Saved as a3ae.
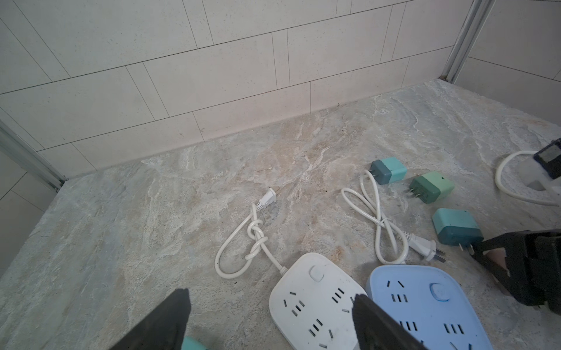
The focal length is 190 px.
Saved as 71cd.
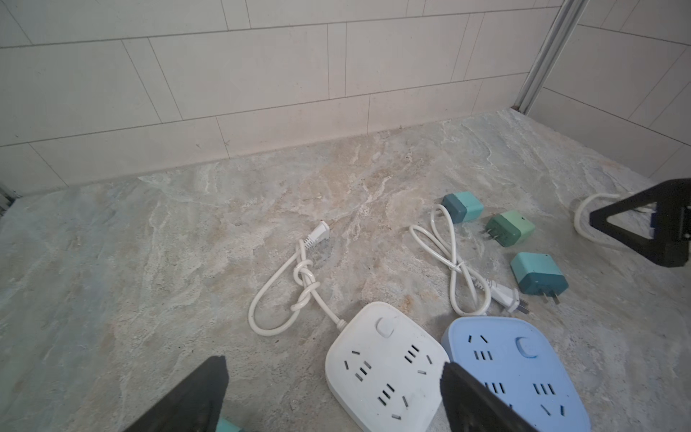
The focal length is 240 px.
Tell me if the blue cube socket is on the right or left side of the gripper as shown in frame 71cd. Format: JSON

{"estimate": "right"}

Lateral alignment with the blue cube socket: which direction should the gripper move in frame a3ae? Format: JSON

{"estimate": "right"}

